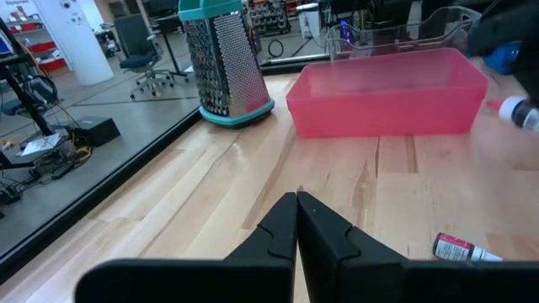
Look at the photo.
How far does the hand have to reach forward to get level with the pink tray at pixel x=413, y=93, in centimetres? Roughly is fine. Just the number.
24
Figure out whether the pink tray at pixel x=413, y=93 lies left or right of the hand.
right
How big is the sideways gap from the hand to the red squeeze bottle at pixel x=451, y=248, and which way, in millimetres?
right: 125
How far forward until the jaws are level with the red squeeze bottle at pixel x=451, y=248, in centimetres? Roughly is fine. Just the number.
7
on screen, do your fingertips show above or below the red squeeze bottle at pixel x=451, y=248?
above
